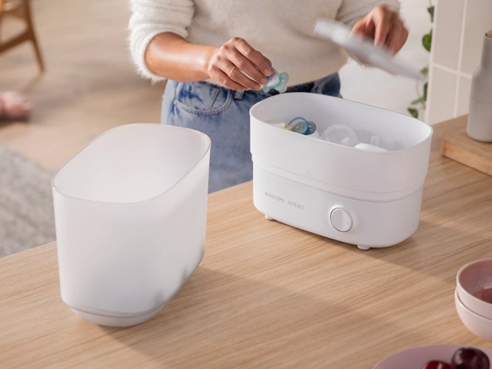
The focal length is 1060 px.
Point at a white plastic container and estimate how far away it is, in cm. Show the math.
Location: (131, 220)
Edge pixels: (97, 322), (162, 125)
Apparent size = √((162 − 97)² + (322 − 125)²) = 207 px
Actual size ≈ 26.8 cm
Distance = focal length × actual size / apparent size = 1060 × 26.8 / 207 = 137.2 cm
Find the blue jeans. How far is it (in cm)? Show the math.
Location: (225, 122)
Edge pixels: (162, 123), (339, 94)
Apparent size = √((339 − 162)² + (123 − 94)²) = 179 px
Actual size ≈ 32.4 cm
Distance = focal length × actual size / apparent size = 1060 × 32.4 / 179 = 191.9 cm
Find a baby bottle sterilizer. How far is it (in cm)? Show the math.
Location: (340, 168)
Edge pixels: (251, 139), (421, 196)
Apparent size = √((421 − 251)² + (196 − 139)²) = 179 px
Actual size ≈ 25.7 cm
Distance = focal length × actual size / apparent size = 1060 × 25.7 / 179 = 152.2 cm
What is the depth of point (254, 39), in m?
1.835
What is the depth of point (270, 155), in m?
1.540
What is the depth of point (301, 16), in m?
1.839
